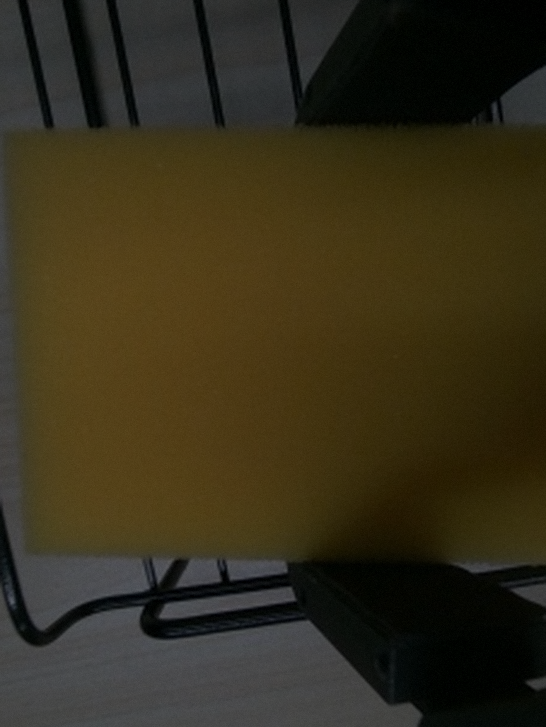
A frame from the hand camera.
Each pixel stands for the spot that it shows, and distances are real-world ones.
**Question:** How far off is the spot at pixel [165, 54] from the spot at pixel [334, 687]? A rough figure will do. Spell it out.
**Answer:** nineteen centimetres

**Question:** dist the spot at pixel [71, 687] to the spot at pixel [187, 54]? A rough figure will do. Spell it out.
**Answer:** nineteen centimetres

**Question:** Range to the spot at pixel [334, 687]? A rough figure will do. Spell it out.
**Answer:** fifteen centimetres

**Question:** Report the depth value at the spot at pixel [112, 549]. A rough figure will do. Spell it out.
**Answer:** eight centimetres

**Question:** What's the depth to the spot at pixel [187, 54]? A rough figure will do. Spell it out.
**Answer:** fifteen centimetres

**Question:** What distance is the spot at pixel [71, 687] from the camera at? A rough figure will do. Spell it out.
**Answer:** sixteen centimetres

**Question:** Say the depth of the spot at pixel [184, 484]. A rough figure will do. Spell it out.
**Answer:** eight centimetres

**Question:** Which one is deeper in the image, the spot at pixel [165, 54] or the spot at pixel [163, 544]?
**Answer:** the spot at pixel [165, 54]

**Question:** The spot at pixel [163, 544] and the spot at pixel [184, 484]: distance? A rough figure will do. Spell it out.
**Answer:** one centimetre

